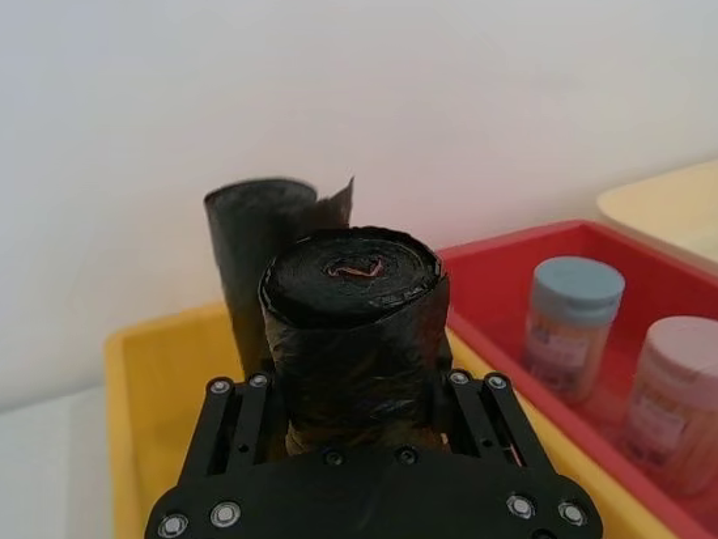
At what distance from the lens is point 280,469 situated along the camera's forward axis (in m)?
0.12

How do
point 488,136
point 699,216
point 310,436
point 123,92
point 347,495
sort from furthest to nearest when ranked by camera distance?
point 699,216, point 488,136, point 123,92, point 310,436, point 347,495

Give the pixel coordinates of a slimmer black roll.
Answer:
[253,229]

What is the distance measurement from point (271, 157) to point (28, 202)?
0.15 m

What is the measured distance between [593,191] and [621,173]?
1.56 inches

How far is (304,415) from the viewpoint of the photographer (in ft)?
0.50

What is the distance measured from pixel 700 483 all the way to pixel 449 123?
0.28 metres

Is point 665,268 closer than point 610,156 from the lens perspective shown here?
Yes

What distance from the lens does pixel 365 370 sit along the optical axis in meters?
0.14

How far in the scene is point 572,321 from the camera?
1.017ft

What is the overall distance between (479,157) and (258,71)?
0.19 metres

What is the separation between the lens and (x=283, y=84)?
334mm

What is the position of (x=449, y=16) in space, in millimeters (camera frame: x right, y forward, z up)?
(61, 353, 171)

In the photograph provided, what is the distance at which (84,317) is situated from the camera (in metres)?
0.35

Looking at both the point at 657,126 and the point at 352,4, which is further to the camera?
the point at 657,126

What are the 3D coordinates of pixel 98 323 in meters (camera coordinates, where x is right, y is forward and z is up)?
(-0.185, 0.360, -0.039)

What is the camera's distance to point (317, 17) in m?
0.32

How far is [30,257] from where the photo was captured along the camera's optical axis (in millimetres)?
322

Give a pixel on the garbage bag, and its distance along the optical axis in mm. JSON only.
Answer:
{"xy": [353, 305], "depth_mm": 139}
